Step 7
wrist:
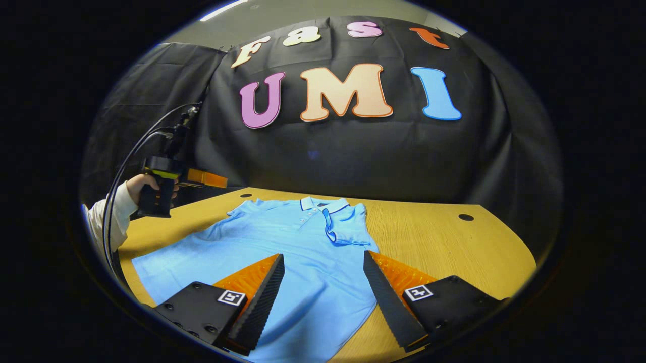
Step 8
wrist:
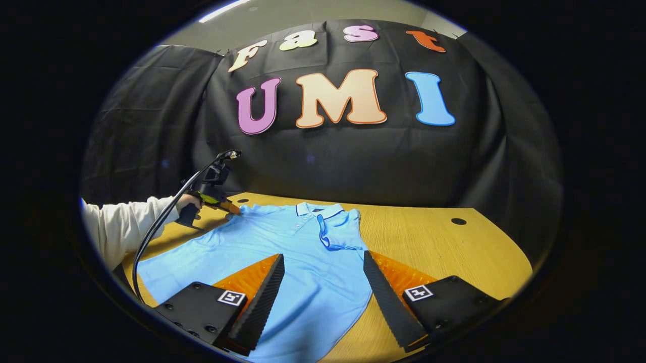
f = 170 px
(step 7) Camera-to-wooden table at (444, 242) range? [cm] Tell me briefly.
The depth of the wooden table at (444, 242) is 25.9 cm.
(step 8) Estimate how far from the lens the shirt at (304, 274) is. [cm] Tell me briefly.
The depth of the shirt at (304, 274) is 23.5 cm.
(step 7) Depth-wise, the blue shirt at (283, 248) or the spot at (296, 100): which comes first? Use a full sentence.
Out of the blue shirt at (283, 248) and the spot at (296, 100), closest to the camera is the blue shirt at (283, 248).
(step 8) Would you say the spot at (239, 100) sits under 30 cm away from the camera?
no
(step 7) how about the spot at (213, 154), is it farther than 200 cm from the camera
no
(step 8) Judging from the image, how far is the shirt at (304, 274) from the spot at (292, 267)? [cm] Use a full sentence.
The actual distance between the shirt at (304, 274) and the spot at (292, 267) is close to 2.9 cm.
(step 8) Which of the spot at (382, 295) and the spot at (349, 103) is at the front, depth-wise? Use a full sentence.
Of the spot at (382, 295) and the spot at (349, 103), nearest the camera position is the spot at (382, 295).
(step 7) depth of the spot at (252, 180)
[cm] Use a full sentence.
The spot at (252, 180) has a depth from the camera of 75.0 cm.
